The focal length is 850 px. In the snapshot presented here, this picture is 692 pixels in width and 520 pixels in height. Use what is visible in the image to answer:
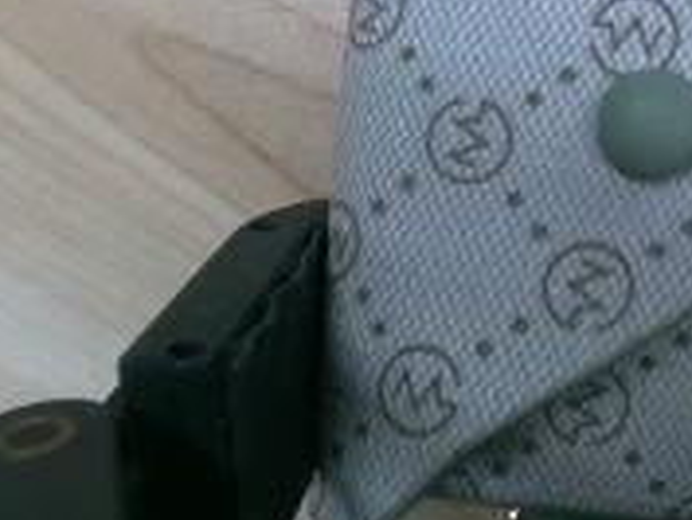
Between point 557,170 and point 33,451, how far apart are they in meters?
0.046

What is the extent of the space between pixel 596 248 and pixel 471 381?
1.7 centimetres

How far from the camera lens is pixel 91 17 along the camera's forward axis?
115 millimetres

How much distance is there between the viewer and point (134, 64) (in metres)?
0.114

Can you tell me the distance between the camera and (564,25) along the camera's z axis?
72 mm

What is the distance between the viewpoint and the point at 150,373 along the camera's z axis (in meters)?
0.069

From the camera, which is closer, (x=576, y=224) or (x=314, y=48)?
(x=576, y=224)

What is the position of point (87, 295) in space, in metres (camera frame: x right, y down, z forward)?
(-0.032, 0.004, 0.119)

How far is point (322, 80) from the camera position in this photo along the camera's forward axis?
10.9 cm

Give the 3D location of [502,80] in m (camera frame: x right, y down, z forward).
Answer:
(0.014, -0.016, 0.074)

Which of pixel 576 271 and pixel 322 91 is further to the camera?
pixel 322 91

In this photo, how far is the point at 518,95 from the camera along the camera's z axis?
0.074m

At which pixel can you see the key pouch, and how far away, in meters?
[647, 123], 0.070 meters

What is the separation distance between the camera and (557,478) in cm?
7.9

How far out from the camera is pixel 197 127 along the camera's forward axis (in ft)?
0.373

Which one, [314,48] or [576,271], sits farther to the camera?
[314,48]

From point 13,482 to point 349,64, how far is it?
0.143 feet

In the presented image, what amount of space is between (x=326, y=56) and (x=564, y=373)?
0.054 m
